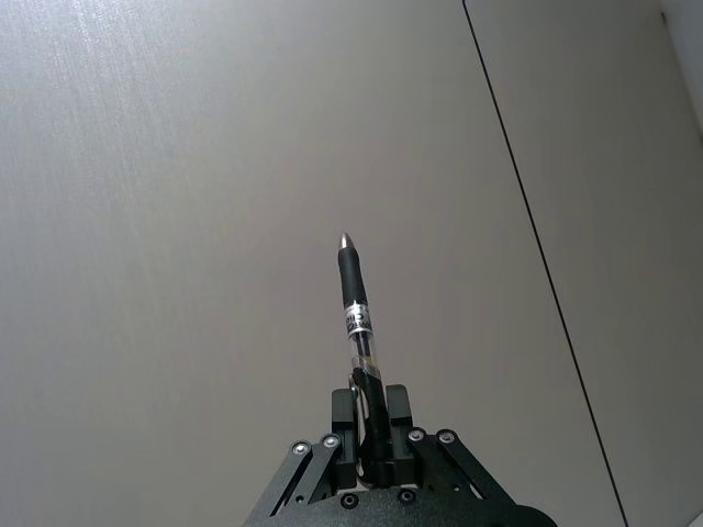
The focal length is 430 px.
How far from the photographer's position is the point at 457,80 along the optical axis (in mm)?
485

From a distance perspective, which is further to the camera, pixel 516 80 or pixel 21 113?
pixel 516 80

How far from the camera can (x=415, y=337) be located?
403 mm

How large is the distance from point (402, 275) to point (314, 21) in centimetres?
25.9

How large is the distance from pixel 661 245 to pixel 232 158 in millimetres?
584

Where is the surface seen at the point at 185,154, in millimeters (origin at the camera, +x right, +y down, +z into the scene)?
(-133, -82, 341)

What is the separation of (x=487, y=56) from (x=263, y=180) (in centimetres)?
32.7

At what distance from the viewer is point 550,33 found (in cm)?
57.4

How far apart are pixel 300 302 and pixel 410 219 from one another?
139mm

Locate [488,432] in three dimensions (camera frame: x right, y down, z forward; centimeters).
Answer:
(13.1, 17.0, 41.8)

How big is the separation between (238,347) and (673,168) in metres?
0.682

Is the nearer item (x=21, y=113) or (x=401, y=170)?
(x=21, y=113)

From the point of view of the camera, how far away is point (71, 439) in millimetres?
279

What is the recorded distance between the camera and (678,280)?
599 millimetres

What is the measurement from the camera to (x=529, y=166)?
20.08 inches

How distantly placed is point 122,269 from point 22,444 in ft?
0.403

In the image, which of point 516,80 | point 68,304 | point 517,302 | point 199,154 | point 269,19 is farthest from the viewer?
point 516,80

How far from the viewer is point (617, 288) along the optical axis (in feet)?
1.770

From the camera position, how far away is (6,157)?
290 millimetres

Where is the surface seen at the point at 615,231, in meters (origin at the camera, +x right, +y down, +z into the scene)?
(0.341, -0.034, 0.558)

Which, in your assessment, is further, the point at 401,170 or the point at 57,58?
the point at 401,170

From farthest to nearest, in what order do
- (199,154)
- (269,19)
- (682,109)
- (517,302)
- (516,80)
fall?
(682,109) → (516,80) → (517,302) → (269,19) → (199,154)

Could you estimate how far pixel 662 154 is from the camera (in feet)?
2.096
